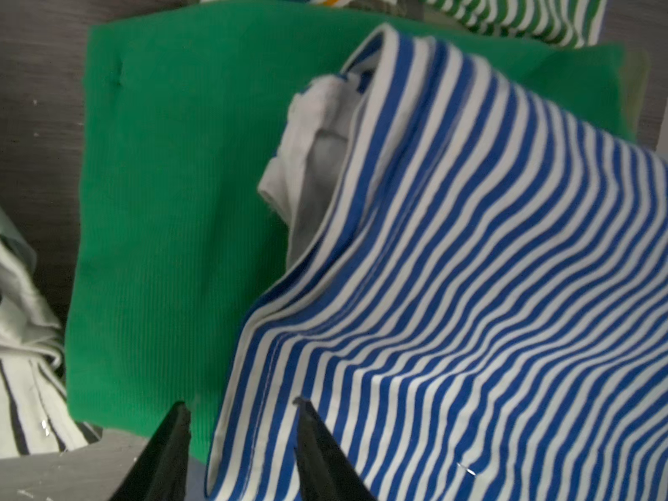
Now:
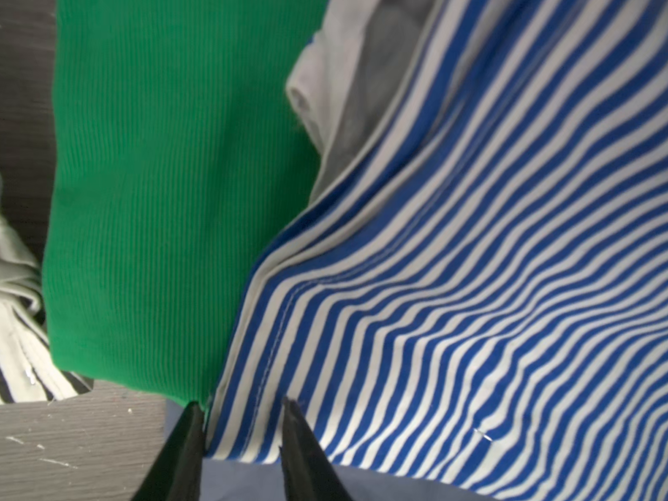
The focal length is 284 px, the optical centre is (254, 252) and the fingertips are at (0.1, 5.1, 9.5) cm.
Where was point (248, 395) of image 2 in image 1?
[246, 433]
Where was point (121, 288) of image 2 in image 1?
[132, 344]
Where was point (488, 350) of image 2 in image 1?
[458, 386]
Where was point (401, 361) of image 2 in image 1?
[379, 398]
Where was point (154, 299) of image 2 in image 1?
[159, 352]
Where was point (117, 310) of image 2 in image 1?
[127, 363]
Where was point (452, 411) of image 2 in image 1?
[432, 445]
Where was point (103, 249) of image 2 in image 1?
[117, 311]
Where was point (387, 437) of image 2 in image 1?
[376, 475]
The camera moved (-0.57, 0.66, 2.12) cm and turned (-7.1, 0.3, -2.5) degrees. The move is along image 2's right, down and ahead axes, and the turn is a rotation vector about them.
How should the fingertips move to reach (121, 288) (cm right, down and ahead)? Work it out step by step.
In image 1: (132, 344)
Lens distortion: small, but non-square pixels can throw off triangulation
Estimated depth ≈ 9.7 cm
Right of the camera = (x − centre x) × depth ÷ focal length = (121 − 254) × 9.7 ÷ 284 = -4.5 cm
Down from the camera = (y − centre y) × depth ÷ focal length = (288 − 252) × 9.7 ÷ 284 = 1.2 cm
Offset = (right, down, depth) − fingertips = (-4.5, 1.2, 9.7) − (0.1, 5.1, 9.5) = (-4.6, -3.9, 0.2) cm
Between the fingers? no
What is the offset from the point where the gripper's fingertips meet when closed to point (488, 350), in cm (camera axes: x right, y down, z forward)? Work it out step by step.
In image 1: (458, 386)
Lens distortion: small
Corrected for the turn = (458, 386) rotated by (7.1, -0.3, 2.5) degrees = (441, 353)
Shift in x = 441 − 488 = -47 px
Pixels from centre = 441 − 254 = 187 px
Depth = (focal length × move right − pixels from centre × move ahead) ÷ shift = (284 × (-0.57) − 187 × 2.12) ÷ (-47) = (-161.88 − 396.44) ÷ (-47) = -558.32 ÷ (-47) = 11.9 cm
Right of the camera ≈ 9.8 cm
Down from the camera ≈ 3.9 cm
Offset = (right, down, depth) − fingertips = (9.8, 3.9, 11.9) − (0.1, 5.1, 9.5) = (9.7, -1.2, 2.4) cm
Between the fingers? no
